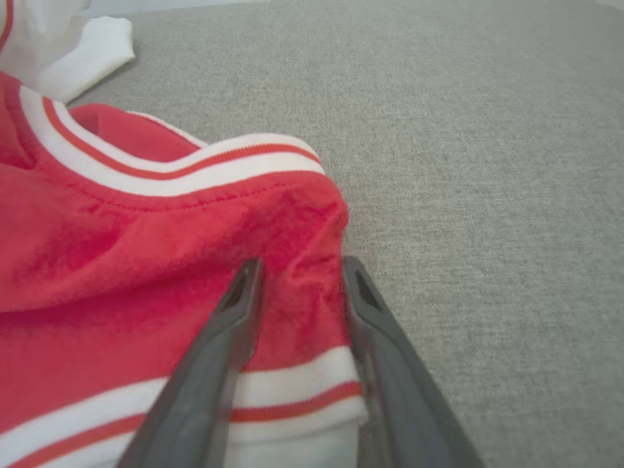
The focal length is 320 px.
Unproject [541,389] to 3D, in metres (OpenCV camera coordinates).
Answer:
(0.065, 0.044, 0.084)

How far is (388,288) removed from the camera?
0.336 ft

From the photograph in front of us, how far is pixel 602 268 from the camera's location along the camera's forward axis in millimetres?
105

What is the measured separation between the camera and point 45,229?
9.6 cm

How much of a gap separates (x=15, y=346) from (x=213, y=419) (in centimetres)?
7.8

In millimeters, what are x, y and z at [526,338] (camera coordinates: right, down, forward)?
(65, 32, 92)

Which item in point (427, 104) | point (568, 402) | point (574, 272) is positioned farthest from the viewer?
point (427, 104)

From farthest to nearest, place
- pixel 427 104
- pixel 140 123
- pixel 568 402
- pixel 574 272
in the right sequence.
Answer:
pixel 427 104, pixel 140 123, pixel 574 272, pixel 568 402

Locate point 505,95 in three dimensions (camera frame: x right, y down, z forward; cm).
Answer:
(9.9, -7.1, 16.6)

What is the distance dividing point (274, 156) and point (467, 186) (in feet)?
0.250

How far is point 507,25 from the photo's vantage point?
0.758 feet

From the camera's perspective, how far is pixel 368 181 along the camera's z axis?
0.423 feet

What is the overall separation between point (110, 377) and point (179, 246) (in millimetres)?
43

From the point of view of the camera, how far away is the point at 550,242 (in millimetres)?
111

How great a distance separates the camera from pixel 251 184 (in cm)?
10.6

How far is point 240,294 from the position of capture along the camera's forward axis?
92mm

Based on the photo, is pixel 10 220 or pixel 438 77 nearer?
pixel 10 220

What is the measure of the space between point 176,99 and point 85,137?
6.0 centimetres

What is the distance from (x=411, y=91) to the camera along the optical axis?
16.7 cm

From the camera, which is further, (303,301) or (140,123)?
(140,123)

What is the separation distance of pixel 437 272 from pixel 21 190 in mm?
135

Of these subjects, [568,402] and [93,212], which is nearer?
[568,402]
